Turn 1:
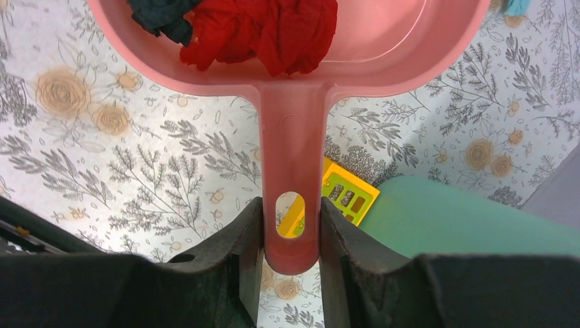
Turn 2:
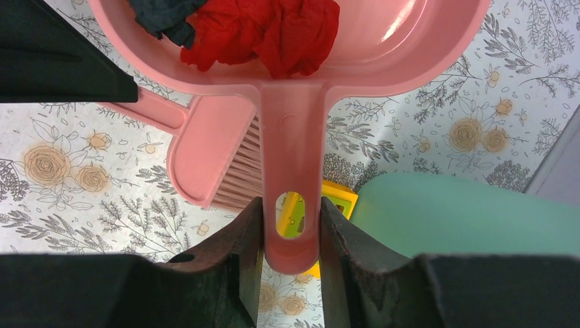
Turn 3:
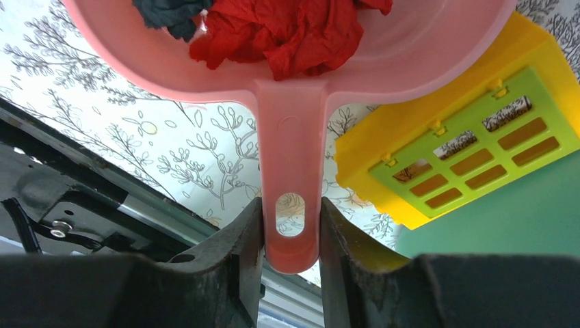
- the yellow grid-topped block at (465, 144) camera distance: 131 mm
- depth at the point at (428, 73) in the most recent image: 105 mm
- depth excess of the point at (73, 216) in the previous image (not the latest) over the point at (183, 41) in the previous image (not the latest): 185 mm
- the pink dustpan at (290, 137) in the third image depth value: 111 mm
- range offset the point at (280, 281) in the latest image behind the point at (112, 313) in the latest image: 272 mm
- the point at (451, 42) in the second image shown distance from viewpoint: 107 mm
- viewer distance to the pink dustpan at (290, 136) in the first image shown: 113 mm
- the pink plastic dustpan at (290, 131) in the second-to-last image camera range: 112 mm
